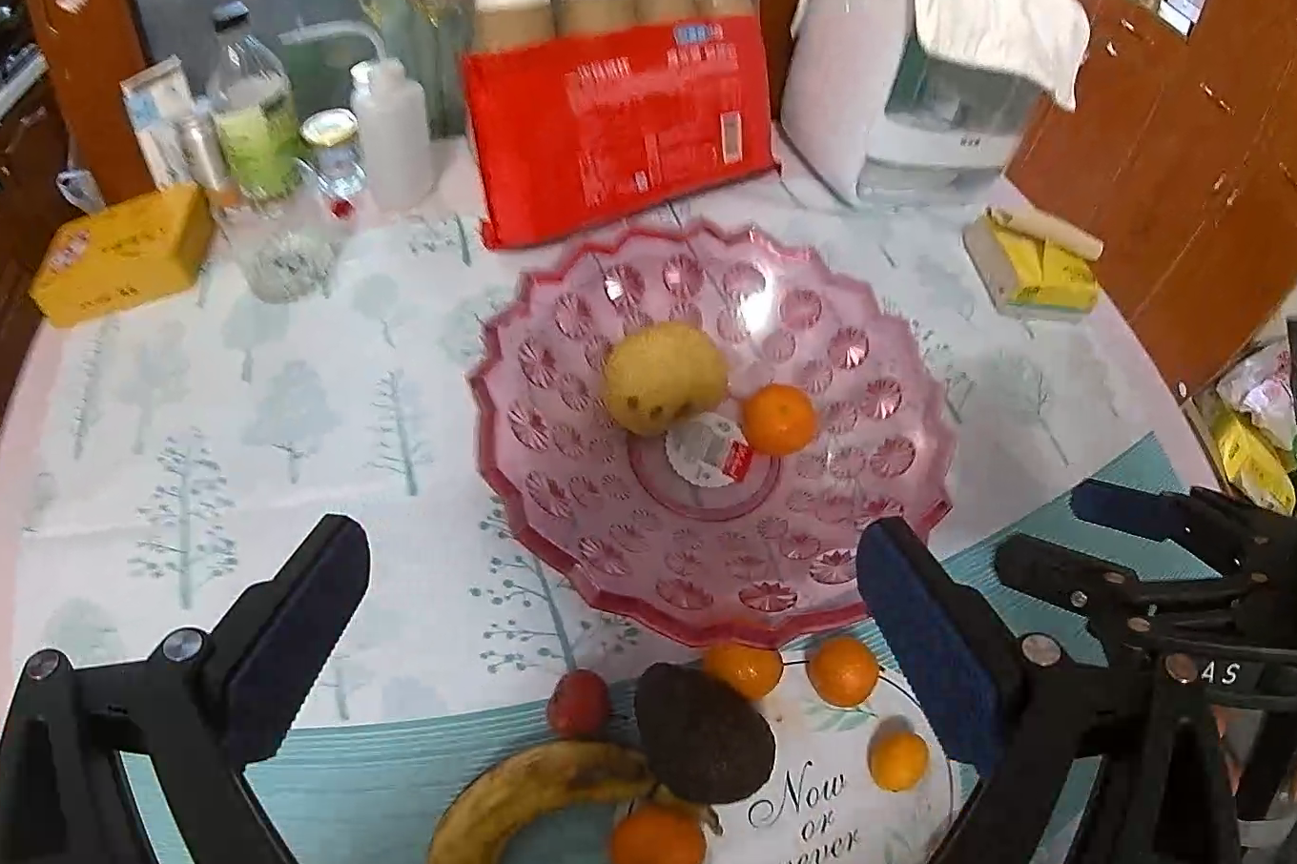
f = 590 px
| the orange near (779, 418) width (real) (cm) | 5 |
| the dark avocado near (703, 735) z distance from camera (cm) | 22 |
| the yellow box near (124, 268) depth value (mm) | 370 |
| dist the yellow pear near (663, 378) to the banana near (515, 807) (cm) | 23 |
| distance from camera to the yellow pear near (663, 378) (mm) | 318 |
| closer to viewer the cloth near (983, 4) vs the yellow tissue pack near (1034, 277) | cloth |
